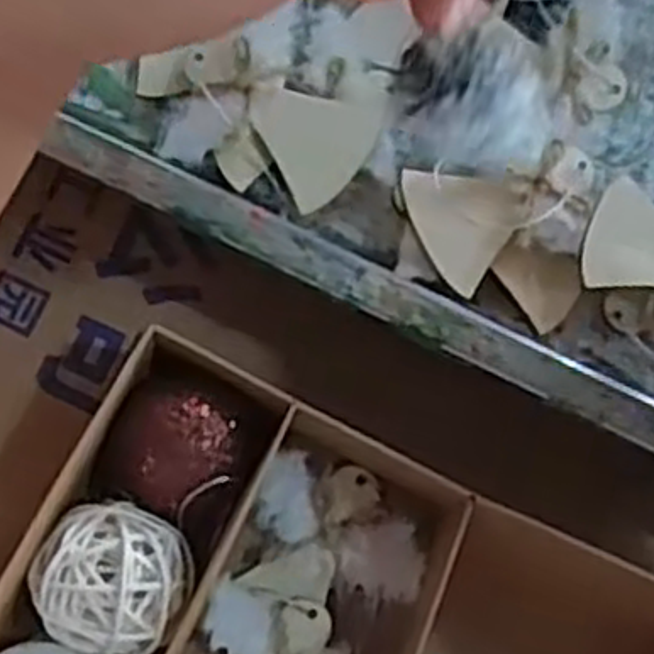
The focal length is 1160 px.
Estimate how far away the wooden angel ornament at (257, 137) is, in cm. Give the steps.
Edge pixels: (138, 63), (363, 166)
True size ~ 7.3 cm
Size in the image = sqrt((363 - 138)**2 + (166 - 63)**2) = 247 px
Depth = focal length * true size / size in the image = 1160 * 7.3 / 247 = 34.3 cm
